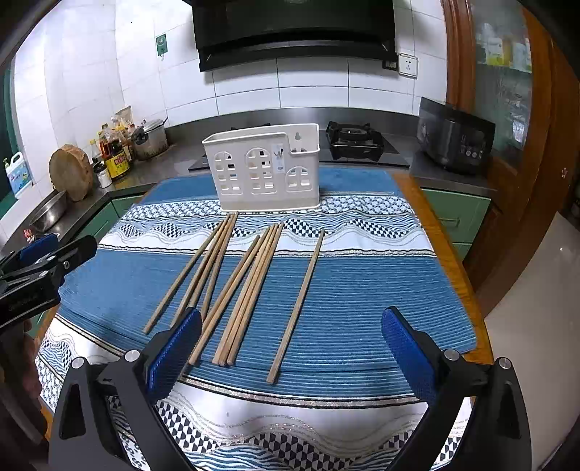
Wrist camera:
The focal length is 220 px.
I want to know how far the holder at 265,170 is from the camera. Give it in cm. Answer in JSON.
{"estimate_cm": 35}

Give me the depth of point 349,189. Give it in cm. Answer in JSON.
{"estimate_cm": 45}

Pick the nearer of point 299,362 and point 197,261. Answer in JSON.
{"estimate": "point 299,362"}

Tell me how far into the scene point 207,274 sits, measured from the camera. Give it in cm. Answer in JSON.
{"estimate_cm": 29}

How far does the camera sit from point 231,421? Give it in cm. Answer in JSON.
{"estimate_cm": 16}

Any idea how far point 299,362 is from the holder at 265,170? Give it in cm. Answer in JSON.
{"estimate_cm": 29}

